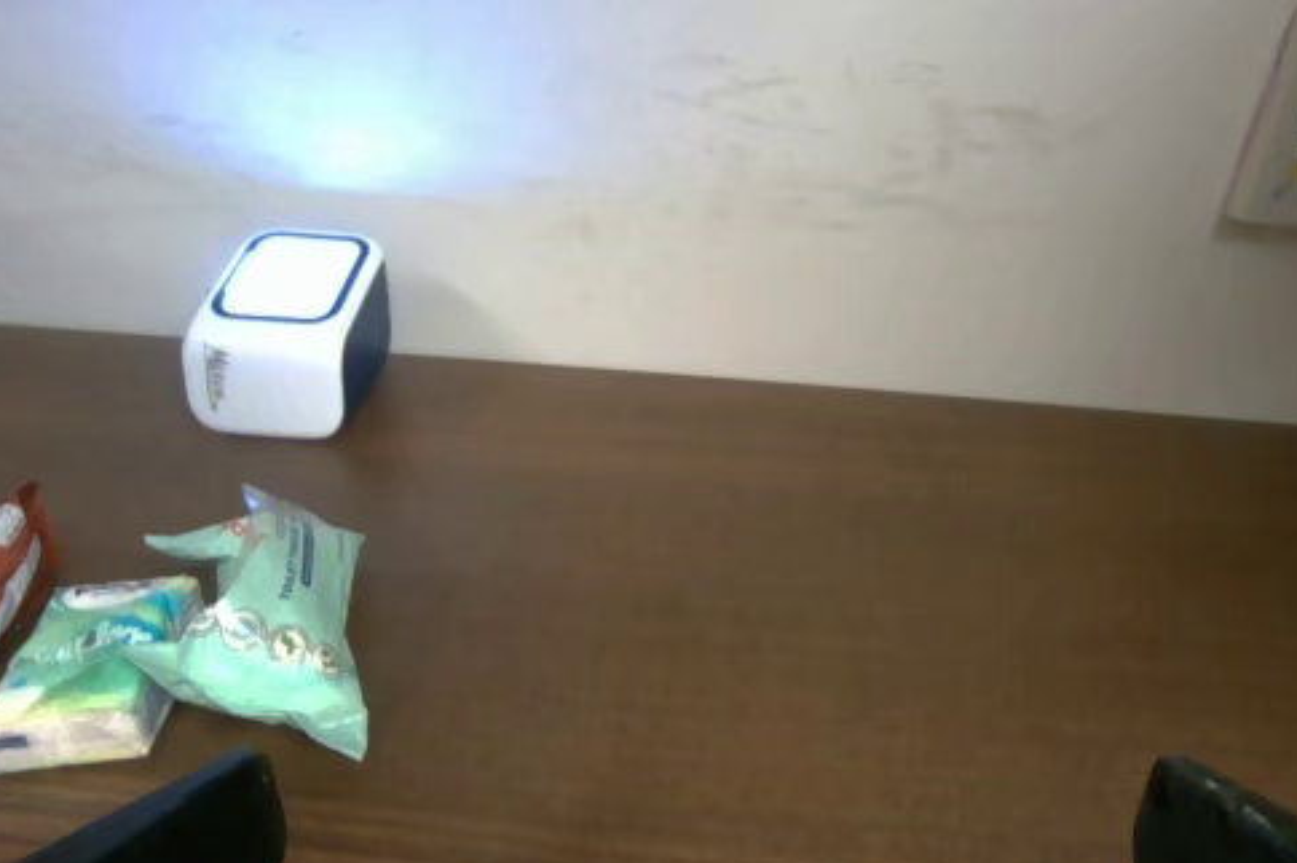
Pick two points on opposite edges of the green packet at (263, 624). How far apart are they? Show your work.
Physical size ≈ 8.2 cm
Opposite edges: (233, 714), (302, 511)
Size in the image = √((302 - 233)² + (714 - 511)²) = 214 px
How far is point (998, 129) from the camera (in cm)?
54.1
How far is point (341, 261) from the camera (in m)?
0.536
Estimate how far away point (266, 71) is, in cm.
54.1
